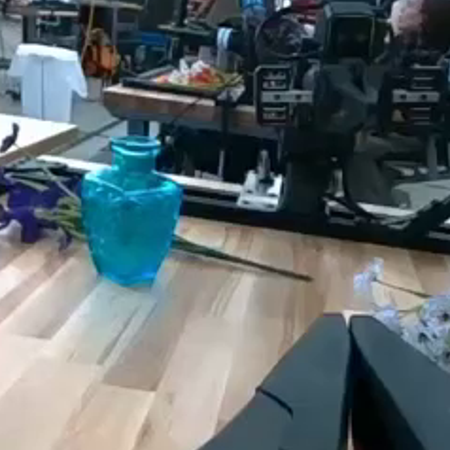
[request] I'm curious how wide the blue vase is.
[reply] It measures about 8.2 cm.
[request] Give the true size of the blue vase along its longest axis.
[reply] Probably 13.1 cm.
